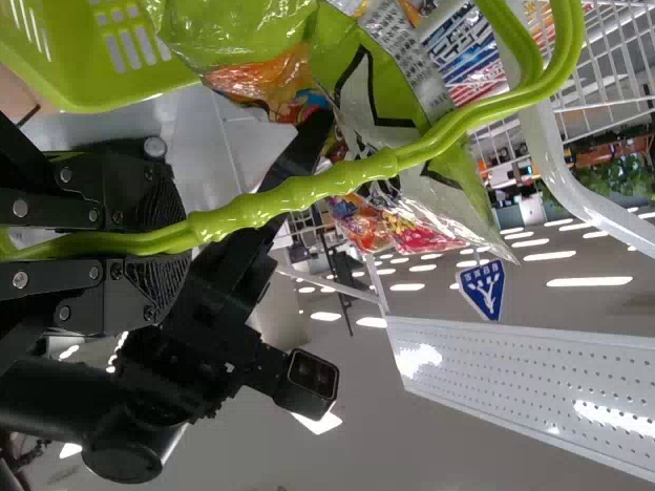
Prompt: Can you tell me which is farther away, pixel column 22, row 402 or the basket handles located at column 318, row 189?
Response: pixel column 22, row 402

